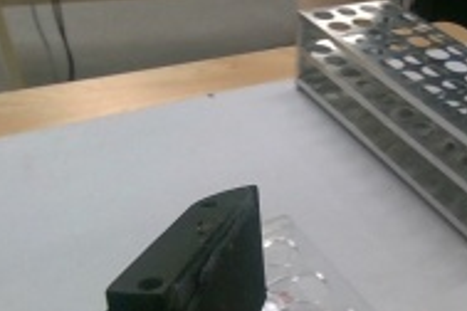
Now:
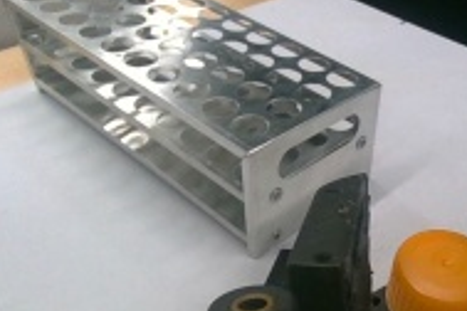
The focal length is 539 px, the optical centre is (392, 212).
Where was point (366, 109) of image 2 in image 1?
out of view
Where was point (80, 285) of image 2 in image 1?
[340, 243]
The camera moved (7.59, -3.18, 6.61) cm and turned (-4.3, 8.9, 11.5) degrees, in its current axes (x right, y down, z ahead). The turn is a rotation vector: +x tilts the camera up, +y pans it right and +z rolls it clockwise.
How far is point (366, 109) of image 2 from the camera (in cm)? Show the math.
In image 1: out of view, so can't triangulate
Estimated depth ≈ 31.8 cm
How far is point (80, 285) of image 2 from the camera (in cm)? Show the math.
In image 1: (340, 243)
Lens distortion: small
Without the rotation = (340, 243) rotated by (4.3, -8.9, -11.5) degrees = (258, 222)
Disparity in x = 258 - 80 = 178 px
Pixels from centre = 258 - 392 = -134 px
Depth = (focal length × move right - pixels from centre × move ahead) / disparity = (539 × 7.59 - (-134) × 6.61) / 178 = (4091.01 - (-885.74)) / 178 = 4976.75 / 178 = 28.0 cm
